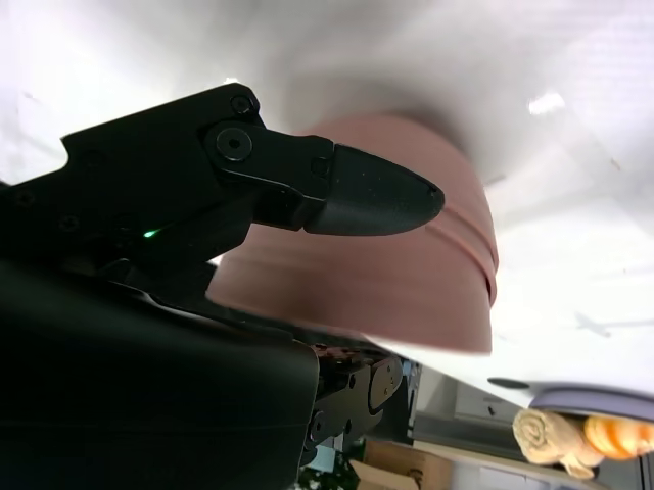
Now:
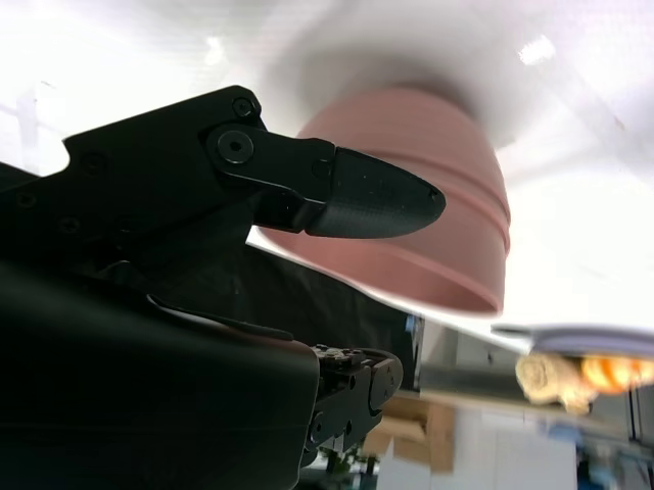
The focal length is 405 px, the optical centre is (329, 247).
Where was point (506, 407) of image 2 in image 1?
[506, 464]
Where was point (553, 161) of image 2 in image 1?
[548, 203]
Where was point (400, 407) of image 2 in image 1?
[393, 456]
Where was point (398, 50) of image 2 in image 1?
[382, 77]
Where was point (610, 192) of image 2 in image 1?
[609, 239]
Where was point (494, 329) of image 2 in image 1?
[491, 380]
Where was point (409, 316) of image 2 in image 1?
[405, 361]
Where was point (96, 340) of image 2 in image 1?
on the gripper
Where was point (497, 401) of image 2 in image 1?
[496, 458]
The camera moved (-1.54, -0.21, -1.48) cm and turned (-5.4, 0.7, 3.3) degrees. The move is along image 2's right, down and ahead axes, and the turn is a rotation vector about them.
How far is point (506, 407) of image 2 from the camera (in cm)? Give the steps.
Match in image 1: (506, 464)
Lens distortion: small
Without the rotation = (506, 464) rotated by (5.4, -0.7, -3.3) degrees = (503, 406)
Disparity in x = 503 - 506 = -3 px, too small to triangulate
Depth by eye: about 163.3 cm
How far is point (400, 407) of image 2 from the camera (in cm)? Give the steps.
Match in image 1: (393, 456)
Lens distortion: small
Without the rotation = (393, 456) rotated by (5.4, -0.7, -3.3) degrees = (396, 406)
Disparity in x = 396 - 400 = -4 px, too small to triangulate
Depth by eye: about 198.7 cm
